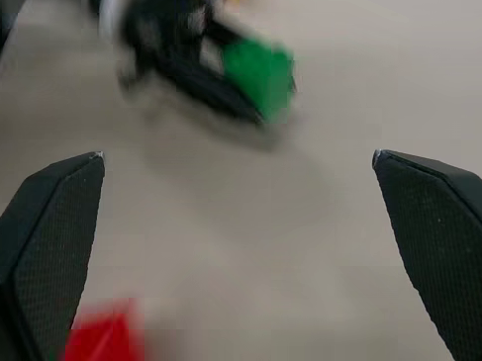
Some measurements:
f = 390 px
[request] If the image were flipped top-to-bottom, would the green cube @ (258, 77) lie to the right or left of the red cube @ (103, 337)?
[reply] right
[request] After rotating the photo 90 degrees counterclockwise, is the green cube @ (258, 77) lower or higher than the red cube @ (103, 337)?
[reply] higher
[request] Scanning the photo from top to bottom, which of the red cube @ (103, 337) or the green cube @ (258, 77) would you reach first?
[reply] the green cube
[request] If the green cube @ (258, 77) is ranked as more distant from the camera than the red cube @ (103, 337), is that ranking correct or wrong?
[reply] correct
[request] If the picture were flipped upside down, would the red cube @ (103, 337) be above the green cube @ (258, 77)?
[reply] yes
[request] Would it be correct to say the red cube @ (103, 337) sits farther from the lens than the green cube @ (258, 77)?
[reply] no
